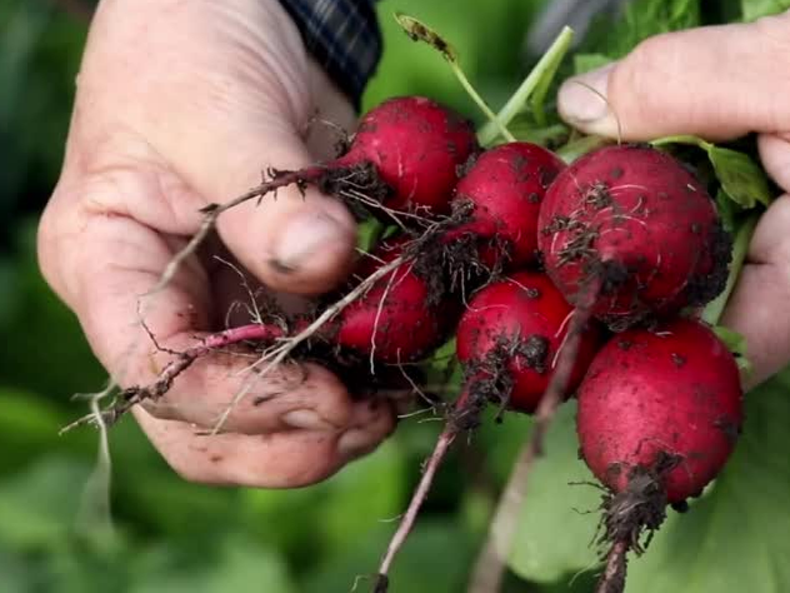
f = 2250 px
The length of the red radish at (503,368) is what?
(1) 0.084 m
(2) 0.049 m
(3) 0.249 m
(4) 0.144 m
1
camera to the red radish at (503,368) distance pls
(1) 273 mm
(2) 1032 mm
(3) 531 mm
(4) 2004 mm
3
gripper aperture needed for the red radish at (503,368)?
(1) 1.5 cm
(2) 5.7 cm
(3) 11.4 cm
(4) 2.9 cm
4
